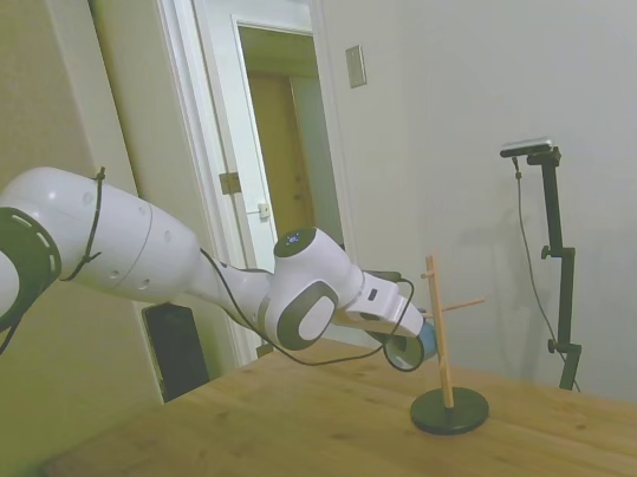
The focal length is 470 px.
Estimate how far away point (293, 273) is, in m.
0.658
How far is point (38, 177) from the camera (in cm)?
42.9
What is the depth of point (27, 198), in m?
0.419
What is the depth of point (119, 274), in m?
0.475
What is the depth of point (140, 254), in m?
0.483
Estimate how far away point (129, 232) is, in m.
0.468
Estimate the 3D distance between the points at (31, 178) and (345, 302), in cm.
42.4
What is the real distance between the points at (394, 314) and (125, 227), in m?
0.407
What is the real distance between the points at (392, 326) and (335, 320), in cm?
13.9
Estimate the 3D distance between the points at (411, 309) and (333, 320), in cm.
17.9
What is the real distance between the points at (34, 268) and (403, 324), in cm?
49.6
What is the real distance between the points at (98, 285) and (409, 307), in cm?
44.2
